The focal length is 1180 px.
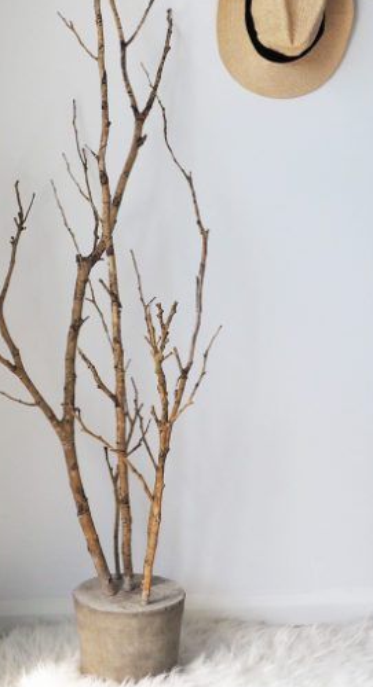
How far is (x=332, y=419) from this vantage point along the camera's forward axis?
285 centimetres

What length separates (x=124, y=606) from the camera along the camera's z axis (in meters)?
2.38

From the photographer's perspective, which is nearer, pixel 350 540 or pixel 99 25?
pixel 99 25

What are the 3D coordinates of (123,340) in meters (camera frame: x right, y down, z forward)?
(-0.15, -0.01, 2.72)

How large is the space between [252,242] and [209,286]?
0.14 m

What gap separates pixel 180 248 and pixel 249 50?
0.48m

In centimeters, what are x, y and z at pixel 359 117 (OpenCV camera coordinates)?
(41, -54, 278)

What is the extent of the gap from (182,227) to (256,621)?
94cm

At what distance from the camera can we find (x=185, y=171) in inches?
106

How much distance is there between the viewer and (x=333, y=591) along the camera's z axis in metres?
2.88

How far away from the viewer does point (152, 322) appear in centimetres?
269

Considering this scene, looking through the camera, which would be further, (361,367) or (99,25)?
(361,367)

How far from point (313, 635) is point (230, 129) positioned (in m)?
1.16

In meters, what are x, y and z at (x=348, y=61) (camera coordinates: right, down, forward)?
(0.38, -0.67, 2.75)

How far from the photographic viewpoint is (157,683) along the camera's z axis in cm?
235

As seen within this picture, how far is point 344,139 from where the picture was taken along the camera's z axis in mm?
2779

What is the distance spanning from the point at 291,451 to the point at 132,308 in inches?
20.2

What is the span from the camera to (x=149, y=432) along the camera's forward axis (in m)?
2.75

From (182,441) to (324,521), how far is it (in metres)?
0.40

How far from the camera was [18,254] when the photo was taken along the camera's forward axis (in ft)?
8.71
